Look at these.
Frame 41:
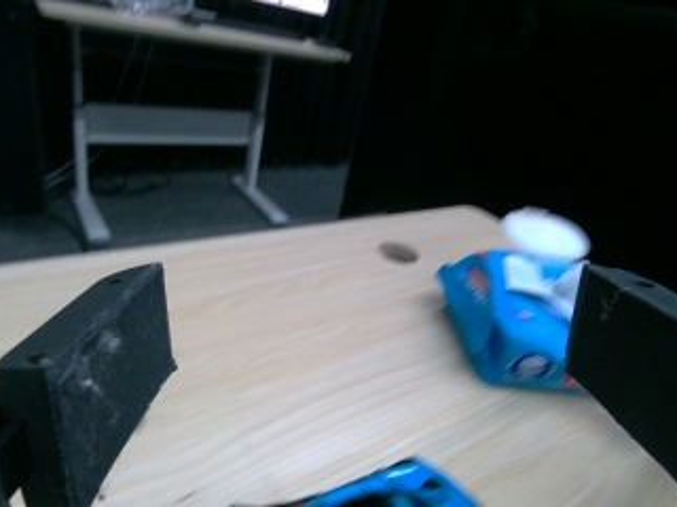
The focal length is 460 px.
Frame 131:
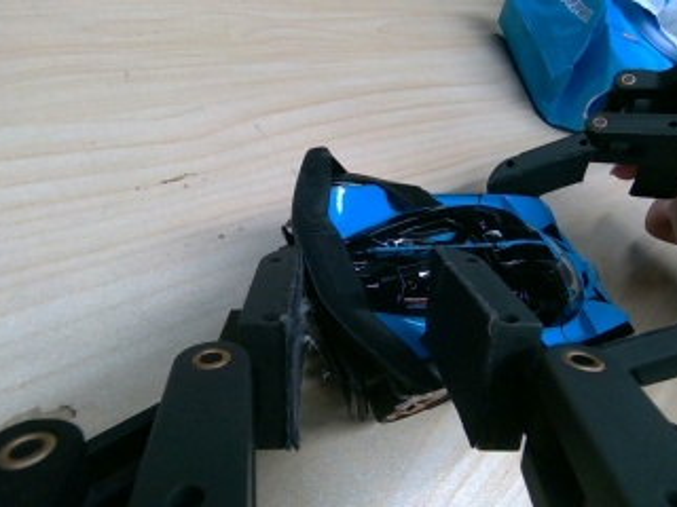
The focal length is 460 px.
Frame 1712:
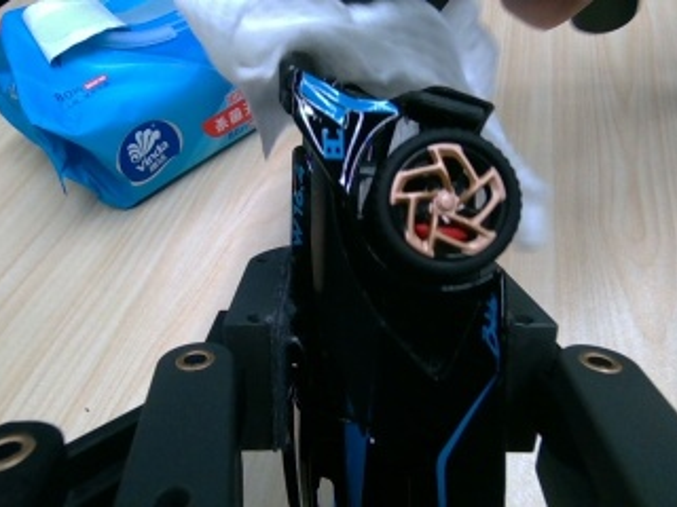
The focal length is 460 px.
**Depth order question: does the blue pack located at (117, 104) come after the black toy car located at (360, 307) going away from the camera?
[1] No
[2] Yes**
[2] Yes

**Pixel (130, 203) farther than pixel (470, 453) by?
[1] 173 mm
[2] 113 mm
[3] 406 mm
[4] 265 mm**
[1] 173 mm

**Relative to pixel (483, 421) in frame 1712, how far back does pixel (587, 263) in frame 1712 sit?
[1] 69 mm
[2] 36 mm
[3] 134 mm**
[3] 134 mm

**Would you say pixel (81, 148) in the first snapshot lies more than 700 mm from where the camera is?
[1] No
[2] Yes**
[2] Yes

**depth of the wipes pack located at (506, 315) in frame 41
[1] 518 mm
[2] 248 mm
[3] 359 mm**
[3] 359 mm

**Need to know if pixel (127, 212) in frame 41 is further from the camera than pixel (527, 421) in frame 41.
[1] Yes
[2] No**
[1] Yes

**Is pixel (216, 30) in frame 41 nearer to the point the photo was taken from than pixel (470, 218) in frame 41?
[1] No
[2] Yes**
[1] No

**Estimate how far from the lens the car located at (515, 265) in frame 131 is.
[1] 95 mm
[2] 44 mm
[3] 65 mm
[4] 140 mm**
[4] 140 mm

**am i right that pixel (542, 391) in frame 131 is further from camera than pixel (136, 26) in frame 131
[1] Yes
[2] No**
[2] No

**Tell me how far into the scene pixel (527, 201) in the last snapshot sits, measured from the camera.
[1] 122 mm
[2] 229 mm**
[2] 229 mm

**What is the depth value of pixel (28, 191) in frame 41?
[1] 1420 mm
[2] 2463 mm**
[1] 1420 mm

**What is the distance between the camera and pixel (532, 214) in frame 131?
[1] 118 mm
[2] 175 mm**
[2] 175 mm

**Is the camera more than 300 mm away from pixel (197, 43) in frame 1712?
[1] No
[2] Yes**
[1] No

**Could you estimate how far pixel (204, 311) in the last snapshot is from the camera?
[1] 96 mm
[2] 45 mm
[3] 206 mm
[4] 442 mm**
[3] 206 mm

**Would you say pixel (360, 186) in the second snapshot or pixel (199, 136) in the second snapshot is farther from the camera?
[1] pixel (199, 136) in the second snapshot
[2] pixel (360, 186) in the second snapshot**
[1] pixel (199, 136) in the second snapshot

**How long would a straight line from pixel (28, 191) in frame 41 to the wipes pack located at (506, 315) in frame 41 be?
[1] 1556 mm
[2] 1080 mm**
[1] 1556 mm

